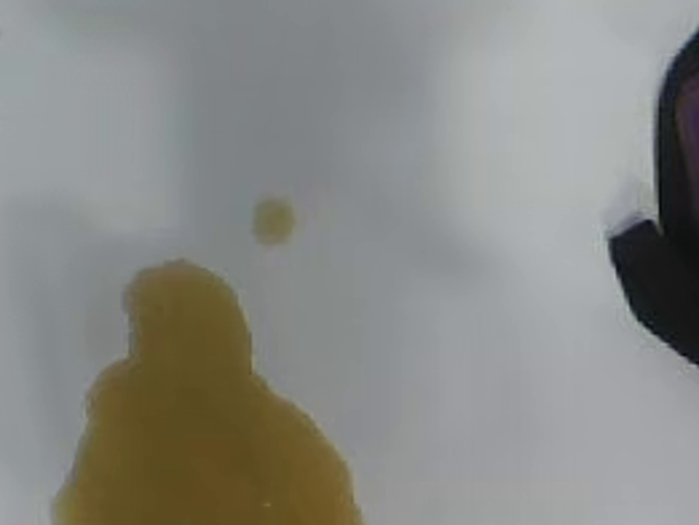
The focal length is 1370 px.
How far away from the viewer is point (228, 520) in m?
0.276

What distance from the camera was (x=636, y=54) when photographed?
0.244 metres

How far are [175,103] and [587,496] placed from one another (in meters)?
0.116

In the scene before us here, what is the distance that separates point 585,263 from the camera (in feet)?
0.813

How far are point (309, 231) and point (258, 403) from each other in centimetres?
3.6

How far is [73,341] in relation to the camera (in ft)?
0.974

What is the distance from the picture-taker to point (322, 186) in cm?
27.1

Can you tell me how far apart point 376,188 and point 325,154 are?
13mm

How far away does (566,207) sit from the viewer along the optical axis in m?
0.250

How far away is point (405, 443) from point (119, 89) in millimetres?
97

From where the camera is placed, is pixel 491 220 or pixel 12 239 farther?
pixel 12 239

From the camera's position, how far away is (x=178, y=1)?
286mm

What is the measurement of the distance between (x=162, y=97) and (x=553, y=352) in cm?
9.8

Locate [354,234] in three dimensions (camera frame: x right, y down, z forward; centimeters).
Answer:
(0.1, -0.5, 26.8)

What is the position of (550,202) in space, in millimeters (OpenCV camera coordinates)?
(37, -11, 251)

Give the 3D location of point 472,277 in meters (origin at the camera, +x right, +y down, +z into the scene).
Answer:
(0.023, 0.003, 0.257)

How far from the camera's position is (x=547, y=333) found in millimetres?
251

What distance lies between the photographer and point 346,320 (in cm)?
26.9

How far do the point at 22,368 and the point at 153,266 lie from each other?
4.0 centimetres
